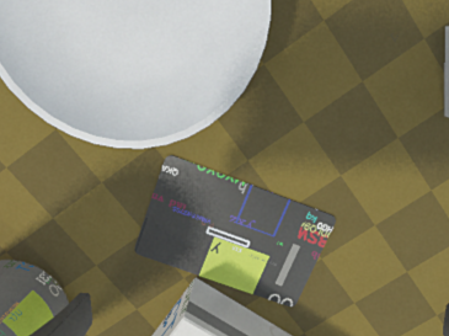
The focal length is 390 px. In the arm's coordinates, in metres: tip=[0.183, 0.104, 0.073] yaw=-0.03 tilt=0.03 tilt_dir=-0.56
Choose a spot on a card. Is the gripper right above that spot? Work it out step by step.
Card: at (233, 232)
Going straight down, the gripper lands at: (264, 218)
Error right in the image ≈ -0.015 m
Error up in the image ≈ -0.007 m
Image right, in the arm's axes = (cos(yaw), sin(yaw)) = (cos(-0.03), sin(-0.03)) = (1.000, -0.030)
Image up, in the arm's axes = (-sin(yaw), cos(yaw)) = (0.030, 1.000)
Move = error right × image right + error up × image up = -0.015 × (1.000, -0.030) + (-0.007) × (0.030, 1.000) = (-0.015, -0.007) m
New position = tip + move = (0.183, 0.104) + (-0.015, -0.007) = (0.168, 0.097) m
Length of the move = √((-0.015)² + (-0.007)²) = 0.017 m
Lined up (within 0.02 m)? 0.017 < 0.02, so yes
